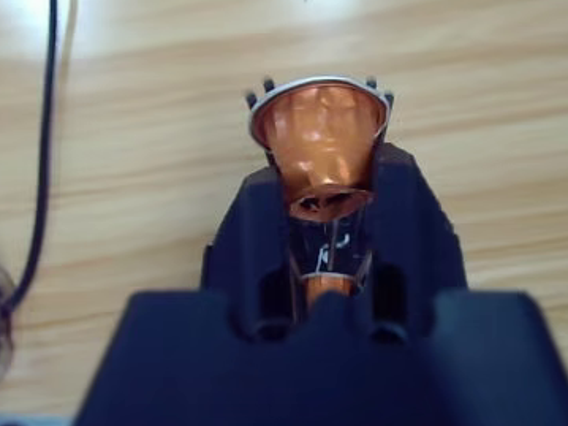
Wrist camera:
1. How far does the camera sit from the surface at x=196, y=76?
38.4 cm.
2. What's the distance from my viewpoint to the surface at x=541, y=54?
37.0 cm.
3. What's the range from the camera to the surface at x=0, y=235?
36.0 cm.
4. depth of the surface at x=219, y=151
36.5 cm.
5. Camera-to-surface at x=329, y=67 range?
37.9 cm.
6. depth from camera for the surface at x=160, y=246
35.0 cm.
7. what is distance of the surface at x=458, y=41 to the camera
37.8 cm.
